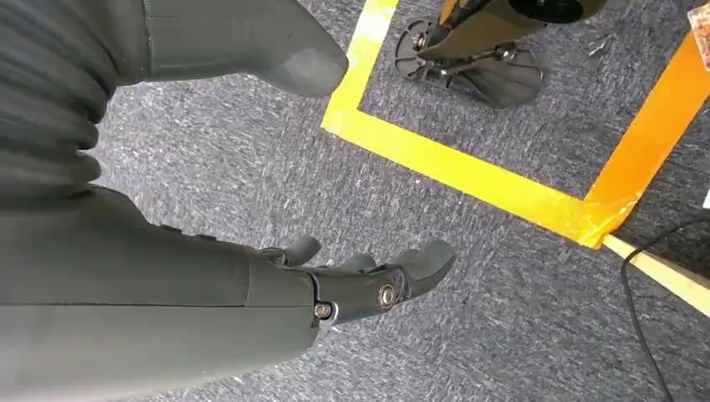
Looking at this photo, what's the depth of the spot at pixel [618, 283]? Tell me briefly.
Somewhere near 50.6 cm.
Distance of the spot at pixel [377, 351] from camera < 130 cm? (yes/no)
Yes
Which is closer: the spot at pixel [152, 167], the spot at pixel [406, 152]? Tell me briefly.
The closer one is the spot at pixel [406, 152].
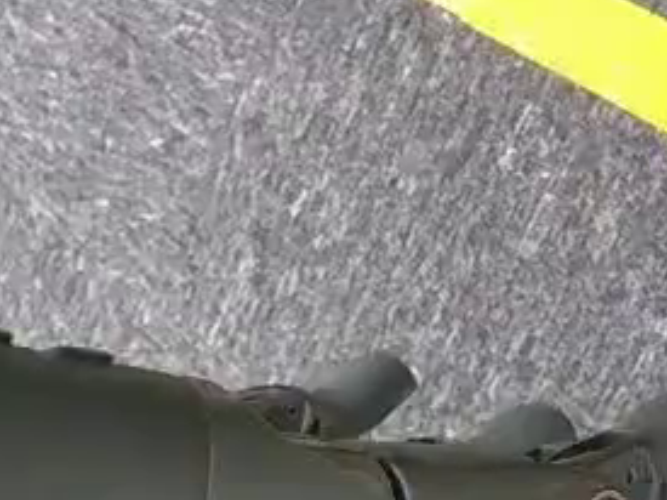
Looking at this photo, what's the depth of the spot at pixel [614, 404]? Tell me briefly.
Somewhere near 61.1 cm.
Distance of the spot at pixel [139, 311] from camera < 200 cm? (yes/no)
Yes
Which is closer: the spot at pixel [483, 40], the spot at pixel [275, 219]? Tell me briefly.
The closer one is the spot at pixel [483, 40].
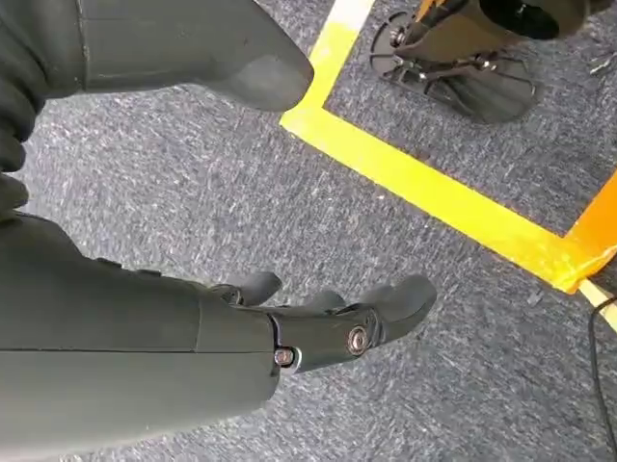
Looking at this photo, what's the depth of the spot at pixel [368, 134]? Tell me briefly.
Somewhere near 60.2 cm.
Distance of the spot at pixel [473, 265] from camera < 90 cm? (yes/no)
Yes
